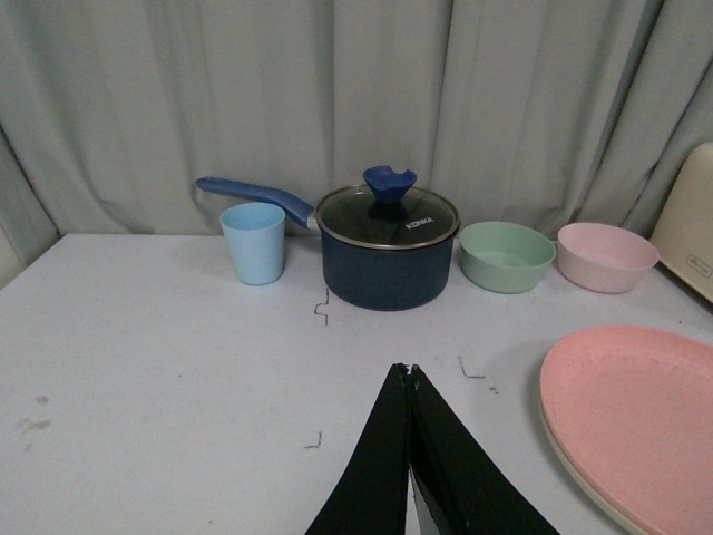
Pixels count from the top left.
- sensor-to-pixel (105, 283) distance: 0.562 meters
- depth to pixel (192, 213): 0.628 meters
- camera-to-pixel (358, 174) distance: 0.584 meters
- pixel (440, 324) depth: 0.500 meters
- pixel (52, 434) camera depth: 0.372 meters
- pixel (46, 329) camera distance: 0.488 meters
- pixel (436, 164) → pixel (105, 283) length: 0.450 meters
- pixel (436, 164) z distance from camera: 0.575 meters
